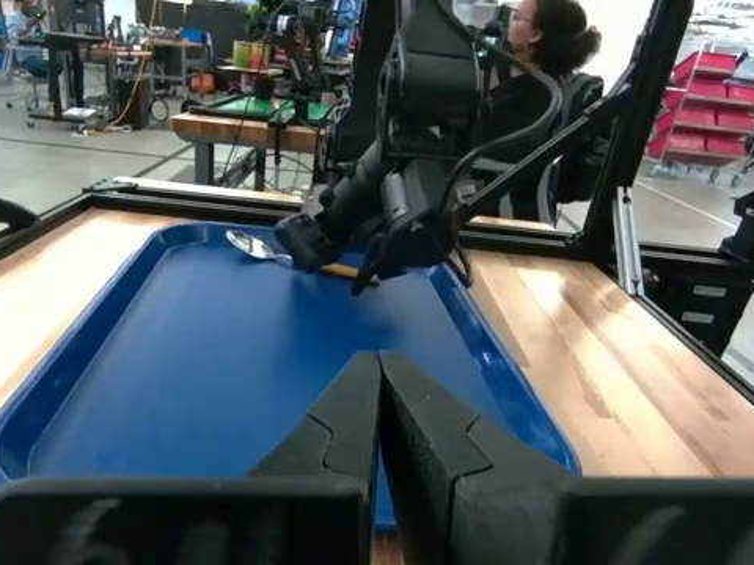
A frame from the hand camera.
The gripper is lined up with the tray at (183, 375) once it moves 0.125 meters left and 0.138 meters down.
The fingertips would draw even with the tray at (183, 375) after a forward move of 0.239 meters.
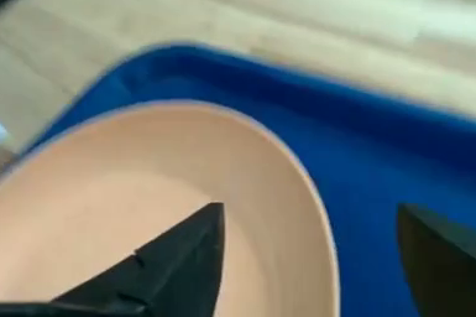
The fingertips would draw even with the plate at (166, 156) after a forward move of 0.164 meters.
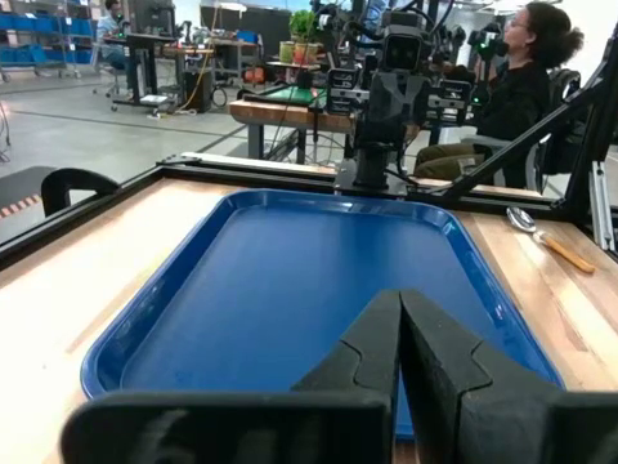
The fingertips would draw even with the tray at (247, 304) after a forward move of 0.257 meters.
